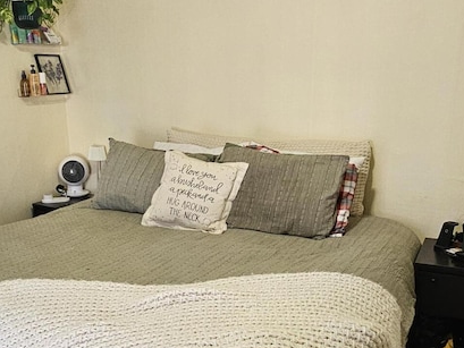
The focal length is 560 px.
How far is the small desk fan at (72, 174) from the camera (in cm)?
357.6
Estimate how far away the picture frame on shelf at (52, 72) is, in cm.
354.3
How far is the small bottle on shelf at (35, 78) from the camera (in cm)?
336.5
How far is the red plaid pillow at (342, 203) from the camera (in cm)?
258.8
